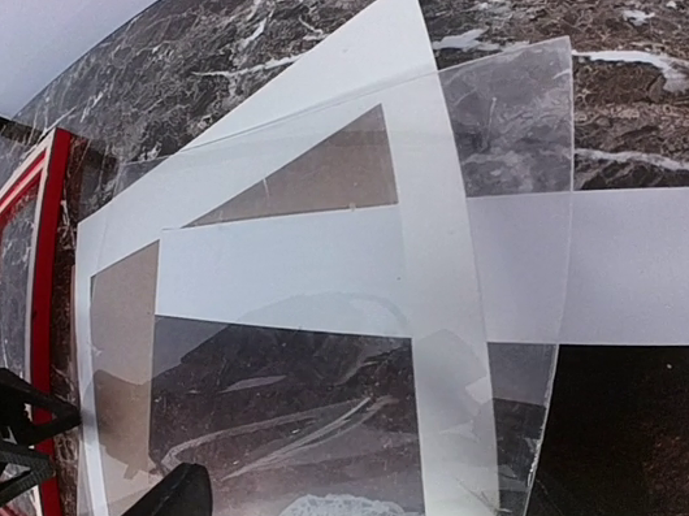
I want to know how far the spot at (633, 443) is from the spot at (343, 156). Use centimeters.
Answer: 15.5 cm
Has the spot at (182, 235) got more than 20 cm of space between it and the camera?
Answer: yes
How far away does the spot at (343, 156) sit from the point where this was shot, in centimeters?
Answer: 18.7 cm
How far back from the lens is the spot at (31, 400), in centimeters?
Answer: 26.0 cm
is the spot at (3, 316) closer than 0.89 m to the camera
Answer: yes
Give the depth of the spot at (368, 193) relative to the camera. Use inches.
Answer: 6.9 in
